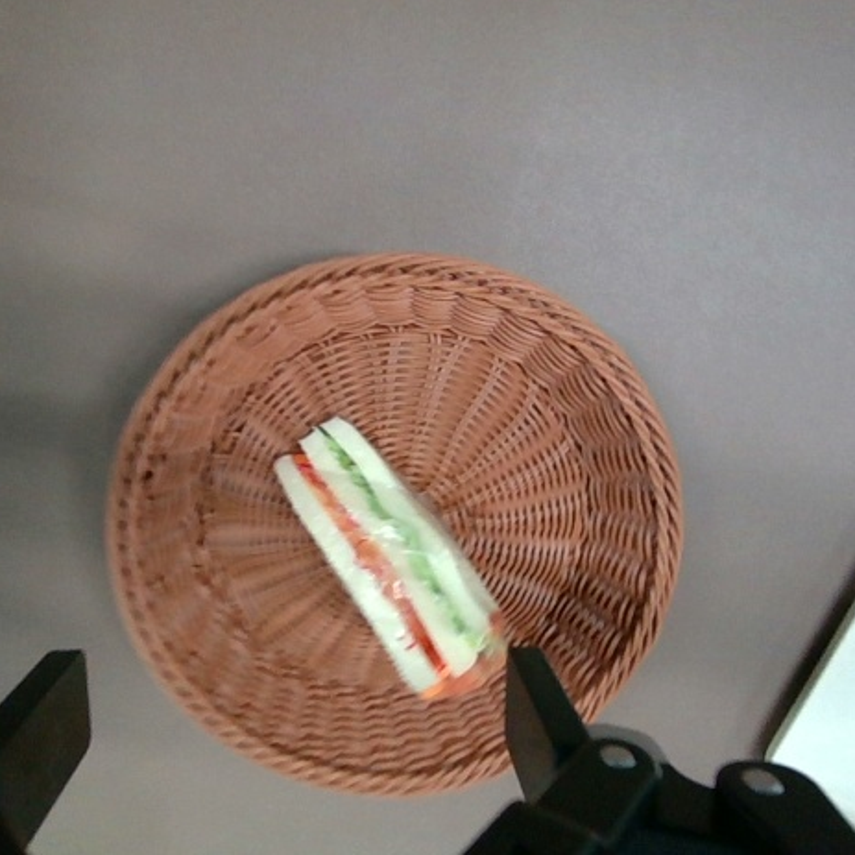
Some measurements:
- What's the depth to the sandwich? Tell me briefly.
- 342 mm or so.
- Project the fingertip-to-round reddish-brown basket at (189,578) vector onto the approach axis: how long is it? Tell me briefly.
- About 224 mm, forward only.
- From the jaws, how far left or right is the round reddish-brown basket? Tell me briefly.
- 96 mm left, approximately.
